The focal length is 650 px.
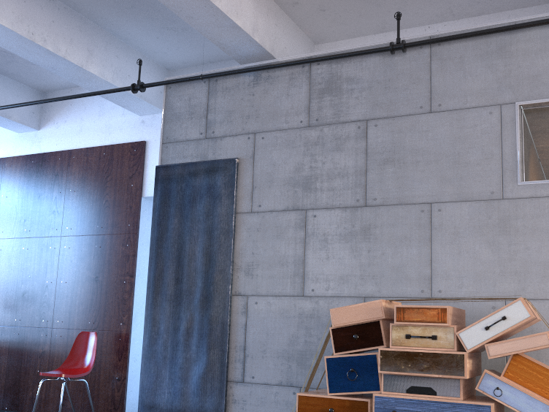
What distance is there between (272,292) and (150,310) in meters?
1.19

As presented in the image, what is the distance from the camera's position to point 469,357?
3.78 m

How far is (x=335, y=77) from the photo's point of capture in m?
5.33

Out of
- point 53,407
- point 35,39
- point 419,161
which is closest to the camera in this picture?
point 419,161

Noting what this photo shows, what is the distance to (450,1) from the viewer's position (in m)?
5.74

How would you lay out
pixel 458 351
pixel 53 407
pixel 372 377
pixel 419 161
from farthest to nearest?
pixel 53 407 > pixel 419 161 > pixel 372 377 > pixel 458 351

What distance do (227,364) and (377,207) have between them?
176cm

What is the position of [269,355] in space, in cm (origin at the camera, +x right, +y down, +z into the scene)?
(-4, 119, 512)

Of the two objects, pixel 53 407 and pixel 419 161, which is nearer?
pixel 419 161

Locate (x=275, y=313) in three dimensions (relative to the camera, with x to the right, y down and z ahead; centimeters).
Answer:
(1, 86, 517)

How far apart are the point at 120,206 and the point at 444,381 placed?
4.64 meters

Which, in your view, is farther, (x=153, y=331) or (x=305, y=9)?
(x=305, y=9)

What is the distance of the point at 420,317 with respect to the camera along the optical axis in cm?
388

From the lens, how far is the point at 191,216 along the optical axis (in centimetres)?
565

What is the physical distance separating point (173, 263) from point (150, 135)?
89.9 inches

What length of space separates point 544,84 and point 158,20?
11.8 ft

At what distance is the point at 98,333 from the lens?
7.20 metres

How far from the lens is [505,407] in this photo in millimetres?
4296

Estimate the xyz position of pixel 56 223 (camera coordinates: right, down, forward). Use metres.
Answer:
(-2.64, 0.21, 7.80)

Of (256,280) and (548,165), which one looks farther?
(256,280)

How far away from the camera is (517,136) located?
181 inches

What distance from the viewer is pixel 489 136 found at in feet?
15.4

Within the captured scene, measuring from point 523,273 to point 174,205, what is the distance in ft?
9.69
